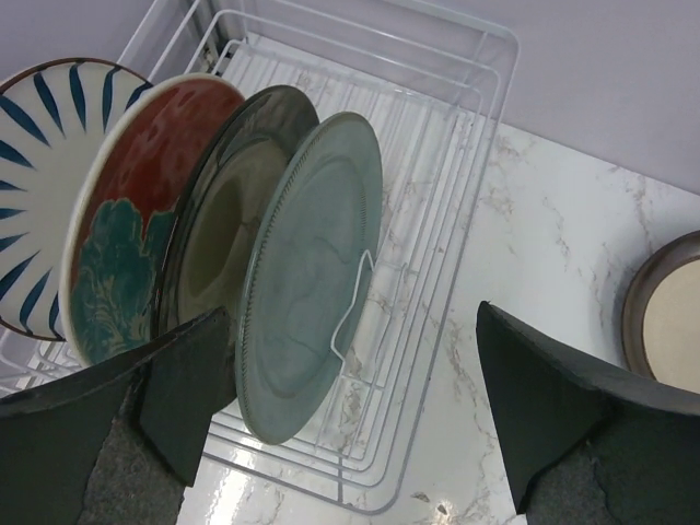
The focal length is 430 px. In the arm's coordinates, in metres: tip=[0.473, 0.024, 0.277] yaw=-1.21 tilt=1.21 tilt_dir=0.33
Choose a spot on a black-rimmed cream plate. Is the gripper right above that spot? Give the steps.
Black-rimmed cream plate: pixel (662, 301)
Spot straight below the gripper: (335, 371)
Gap right in the picture ≈ 0.333 m
Gap up in the picture ≈ 0.073 m
Picture right, in the arm's axes = (cos(yaw), sin(yaw)) = (cos(-1.21), sin(-1.21)) = (0.353, -0.936)
Picture up, in the arm's axes = (-sin(yaw), cos(yaw)) = (0.936, 0.353)
Move = gap right × picture right + gap up × picture up = 0.333 × (0.353, -0.936) + 0.073 × (0.936, 0.353) = (0.186, -0.286) m
Goal = tip + move = (0.473, 0.024) + (0.186, -0.286) = (0.659, -0.262) m
Length of the move = √(0.186² + (-0.286)²) = 0.341 m
Lined up (within 0.02 m)? 0.341 ≥ 0.02, so no
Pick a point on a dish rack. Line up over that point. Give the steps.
Dish rack: pixel (427, 70)
Spot straight below the gripper: (335, 371)
Gap right in the picture ≈ 0.093 m
Gap up in the picture ≈ 0.310 m
Picture right, in the arm's axes = (cos(yaw), sin(yaw)) = (cos(-1.21), sin(-1.21)) = (0.353, -0.936)
Picture up, in the arm's axes = (-sin(yaw), cos(yaw)) = (0.936, 0.353)
Move = gap right × picture right + gap up × picture up = 0.093 × (0.353, -0.936) + 0.310 × (0.936, 0.353) = (0.323, 0.022) m
Goal = tip + move = (0.473, 0.024) + (0.323, 0.022) = (0.796, 0.046) m
Length of the move = √(0.323² + 0.022²) = 0.324 m
Lined up before moving (within 0.02 m)? 0.324 ≥ 0.02, so no
